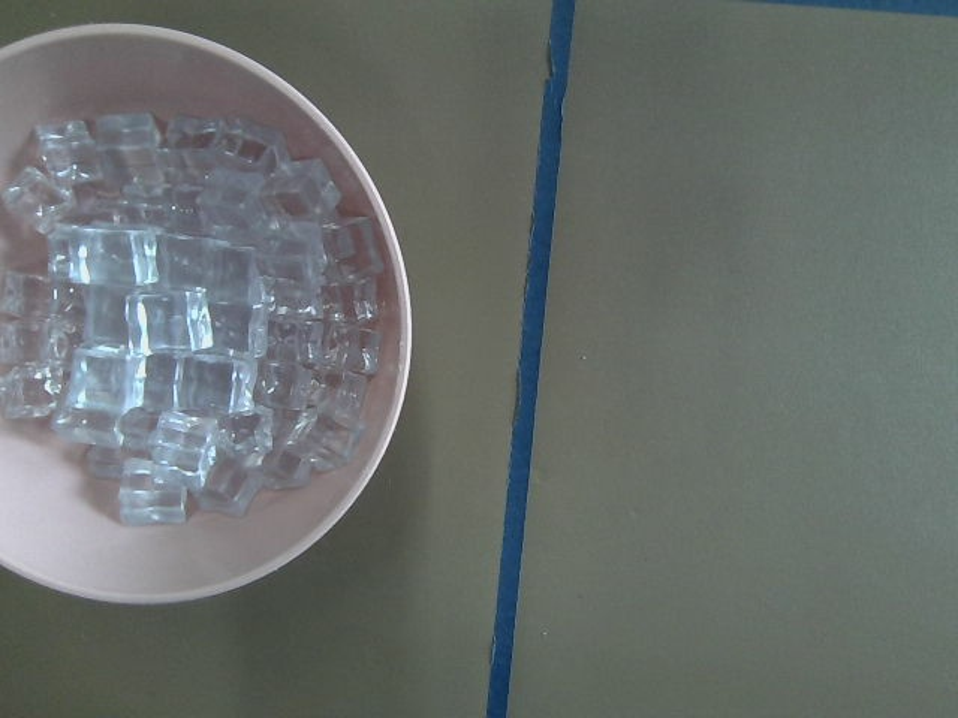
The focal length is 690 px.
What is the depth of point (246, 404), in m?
0.287
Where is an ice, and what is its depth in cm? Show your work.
Location: (168, 320)
Edges: (128, 324), (210, 318)
Size in pixels = √((210 - 128)² + (324 - 318)²) = 82 px
Actual size ≈ 3.4 cm
Depth = focal length · actual size / size in pixels = 690 · 3.4 / 82 = 28.6 cm
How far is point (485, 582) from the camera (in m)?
0.344
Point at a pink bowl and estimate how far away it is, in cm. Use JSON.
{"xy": [65, 542], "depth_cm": 27.3}
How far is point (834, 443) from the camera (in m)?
0.327
